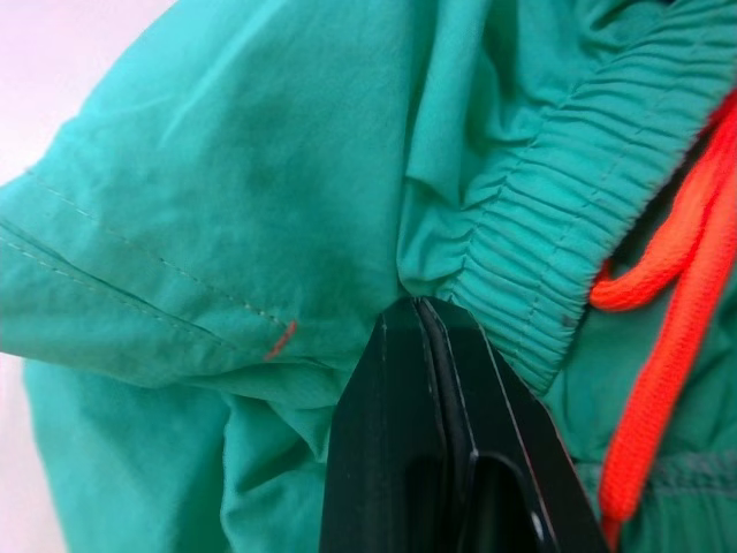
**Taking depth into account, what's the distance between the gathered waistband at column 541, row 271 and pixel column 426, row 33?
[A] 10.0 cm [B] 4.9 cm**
B

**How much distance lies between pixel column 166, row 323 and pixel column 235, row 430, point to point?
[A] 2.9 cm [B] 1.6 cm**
A

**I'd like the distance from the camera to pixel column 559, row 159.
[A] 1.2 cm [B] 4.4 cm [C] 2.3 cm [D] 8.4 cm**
D

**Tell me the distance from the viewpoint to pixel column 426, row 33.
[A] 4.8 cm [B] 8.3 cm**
B

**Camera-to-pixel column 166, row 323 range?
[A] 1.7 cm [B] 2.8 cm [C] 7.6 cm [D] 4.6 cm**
C

